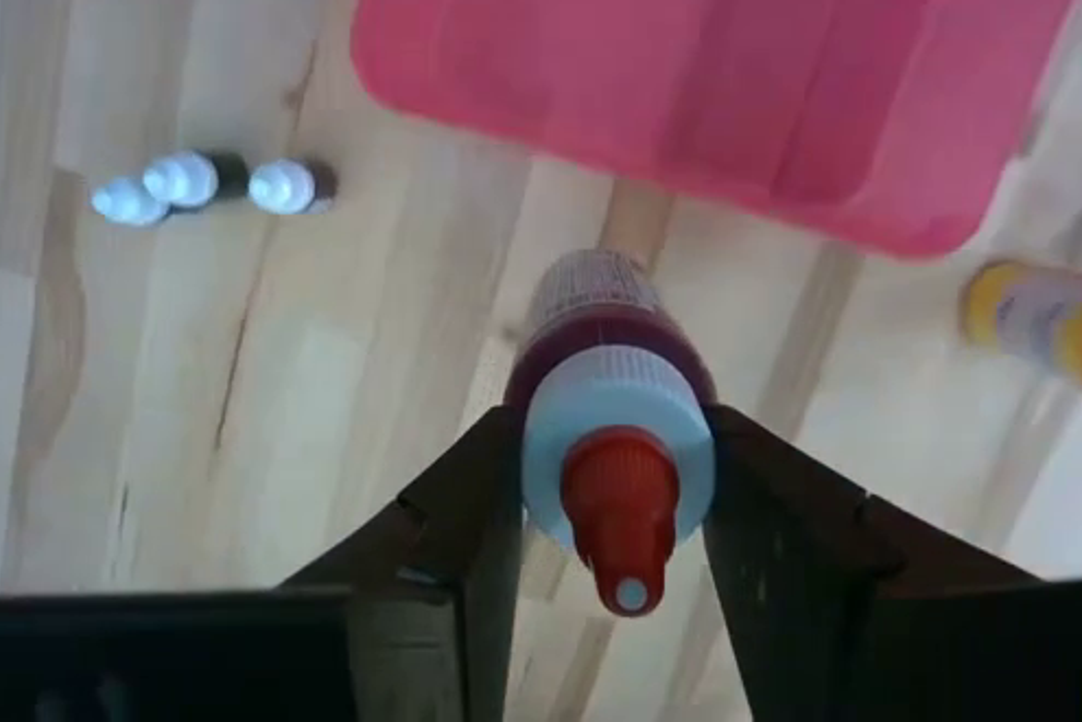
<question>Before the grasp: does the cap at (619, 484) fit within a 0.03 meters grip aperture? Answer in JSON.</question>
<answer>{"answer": true}</answer>
